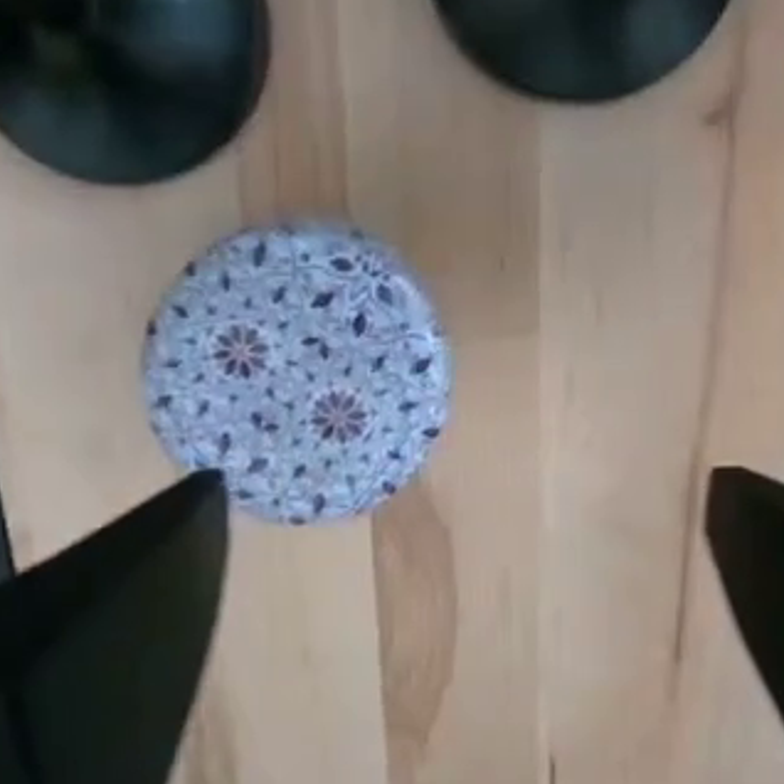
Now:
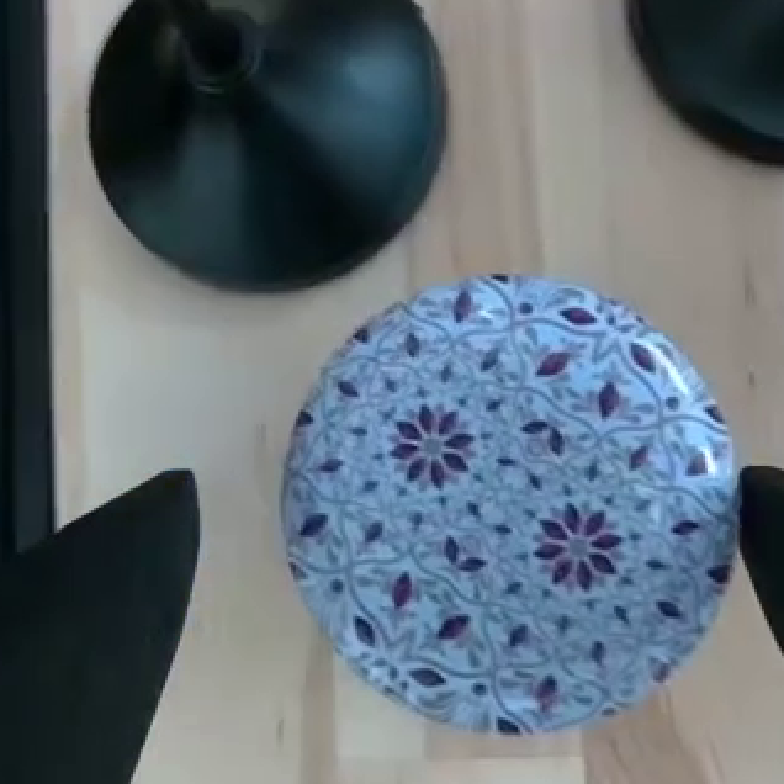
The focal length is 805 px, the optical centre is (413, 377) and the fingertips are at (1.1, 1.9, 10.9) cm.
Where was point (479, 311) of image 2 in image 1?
[272, 259]
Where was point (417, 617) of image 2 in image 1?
[235, 459]
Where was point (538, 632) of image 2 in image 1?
[312, 468]
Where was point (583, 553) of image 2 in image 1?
[340, 422]
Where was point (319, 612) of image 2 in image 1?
[171, 455]
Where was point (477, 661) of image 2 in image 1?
[273, 485]
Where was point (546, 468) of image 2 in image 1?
[317, 368]
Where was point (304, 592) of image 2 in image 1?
[161, 442]
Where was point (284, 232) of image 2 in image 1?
[133, 145]
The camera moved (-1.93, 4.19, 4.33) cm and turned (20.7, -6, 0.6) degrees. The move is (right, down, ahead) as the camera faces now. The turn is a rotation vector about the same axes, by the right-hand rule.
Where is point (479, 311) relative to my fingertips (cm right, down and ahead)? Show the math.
Match in image 1: (272, 259)
Lens distortion: small
With the camera's turn undone = (272, 259) rotated by (-20.7, 6, -0.6) degrees = (358, 554)
Disparity in y = 554 - 311 = 243 px
Pixels from centre = 554 - 377 = 177 px
Depth = (focal length * move down - pixels from centre * move ahead) / disparity = (805 * 4.19 - 177 * 4.33) / 243 = (3372.95 - 766.41) / 243 = 2606.54 / 243 = 10.7 cm
Right of the camera = (x - centre x) * depth / focal length = (479 - 413) * 10.7 / 805 = 0.9 cm
Down from the camera = (y - centre y) * depth / focal length = (311 - 377) * 10.7 / 805 = -0.9 cm
From the fingertips = (right, down, depth) - fingertips = (0.9, -0.9, 10.7) - (1.1, 1.9, 10.9) = (-0.2, -2.8, -0.2) cm
Between the fingers? no
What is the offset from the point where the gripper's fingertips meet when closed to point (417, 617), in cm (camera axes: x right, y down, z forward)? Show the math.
Match in image 1: (235, 459)
Lens distortion: small
With the camera's turn undone = (235, 459) rotated by (-20.7, 6, -0.6) degrees = (311, 776)
Disparity in y = 776 - 617 = 159 px
Pixels from centre = 776 - 377 = 399 px
Depth = (focal length * move down - pixels from centre * move ahead) / disparity = (805 * 4.19 - 399 * 4.33) / 159 = (3372.95 - 1727.67) / 159 = 1645.28 / 159 = 10.3 cm
Right of the camera = (x - centre x) * depth / focal length = (417 - 413) * 10.3 / 805 = 0.1 cm
Down from the camera = (y - centre y) * depth / focal length = (617 - 377) * 10.3 / 805 = 3.1 cm
From the fingertips = (right, down, depth) - fingertips = (0.1, 3.1, 10.3) - (1.1, 1.9, 10.9) = (-1.0, 1.2, -0.6) cm
Between the fingers? yes
